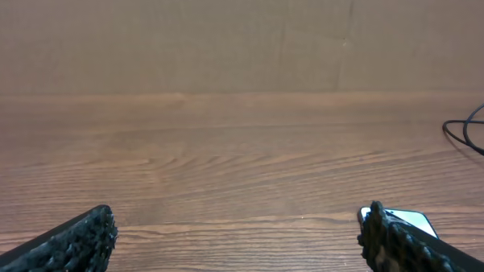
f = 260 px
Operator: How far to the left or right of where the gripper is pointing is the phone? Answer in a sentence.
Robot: The horizontal offset in the image from the tool tip to the phone is 20 cm to the right.
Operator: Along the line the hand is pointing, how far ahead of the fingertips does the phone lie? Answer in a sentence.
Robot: Looking down the gripper's axis, the fingertips are behind the phone by 15 cm.
